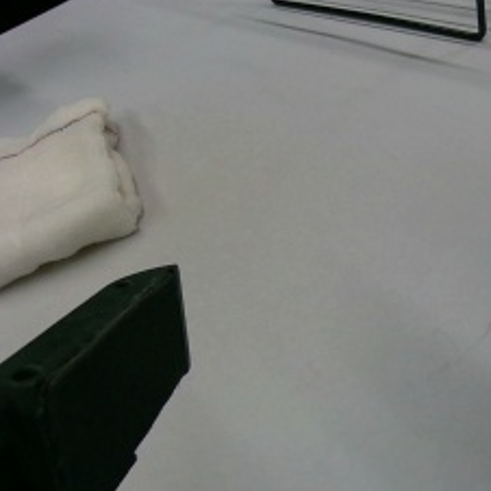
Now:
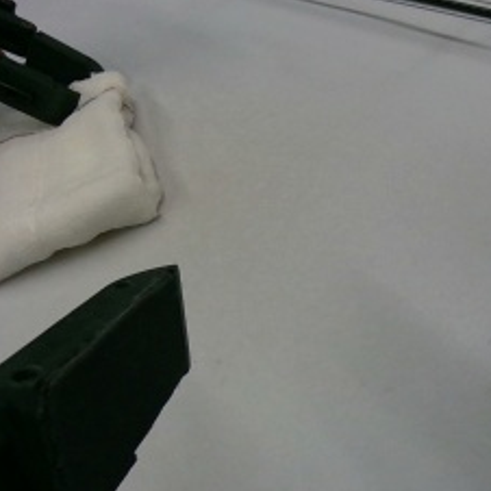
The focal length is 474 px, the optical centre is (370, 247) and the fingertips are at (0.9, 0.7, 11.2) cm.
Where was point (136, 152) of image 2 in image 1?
[117, 171]
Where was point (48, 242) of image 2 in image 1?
[34, 256]
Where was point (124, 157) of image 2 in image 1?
[105, 175]
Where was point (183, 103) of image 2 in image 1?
[165, 125]
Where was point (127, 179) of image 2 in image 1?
[107, 195]
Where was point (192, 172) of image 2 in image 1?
[170, 188]
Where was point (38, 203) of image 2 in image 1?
[23, 220]
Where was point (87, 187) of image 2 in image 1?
[70, 204]
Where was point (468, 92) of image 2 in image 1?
[427, 105]
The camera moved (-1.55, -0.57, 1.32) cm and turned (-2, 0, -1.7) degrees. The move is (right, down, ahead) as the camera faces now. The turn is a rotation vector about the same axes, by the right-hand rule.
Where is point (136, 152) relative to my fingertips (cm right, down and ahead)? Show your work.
In image 1: (117, 171)
Lens distortion: small
Corrected for the turn = (117, 171) rotated by (2, 0, 1.7) degrees = (118, 146)
Parallax in x = 118 − 136 = -18 px
Pixels from centre = 118 − 370 = -252 px
Depth = (focal length × move right − pixels from centre × move ahead) / parallax = (474 × (-1.55) − (-252) × 1.32) / (-18) = (-734.7 − (-332.64)) / (-18) = -402.06 / (-18) = 22.3 cm
Right of the camera = (x − centre x) × depth / focal length = (136 − 370) × 22.3 / 474 = -11.0 cm
Down from the camera = (y − centre y) × depth / focal length = (152 − 247) × 22.3 / 474 = -4.5 cm
From the fingertips = (right, down, depth) − fingertips = (-11.0, -4.5, 22.3) − (0.9, 0.7, 11.2) = (-11.9, -5.2, 11.1) cm
Between the fingers? no
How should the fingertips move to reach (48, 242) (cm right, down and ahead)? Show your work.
In image 1: (34, 256)
Lens distortion: small
Corrected for the turn = (34, 256) rotated by (2, 0, 1.7) degrees = (34, 229)
Parallax in x = 34 − 48 = -14 px
Pixels from centre = 34 − 370 = -336 px
Depth = (focal length × move right − pixels from centre × move ahead) / parallax = (474 × (-1.55) − (-336) × 1.32) / (-14) = (-734.7 − (-443.52)) / (-14) = -291.18 / (-14) = 20.8 cm
Right of the camera ≈ -14.3 cm
Down from the camera ≈ -0.2 cm
From the fingertips = (right, down, depth) − fingertips = (-14.3, -0.2, 20.8) − (0.9, 0.7, 11.2) = (-15.2, -0.9, 9.6) cm
Between the fingers? no
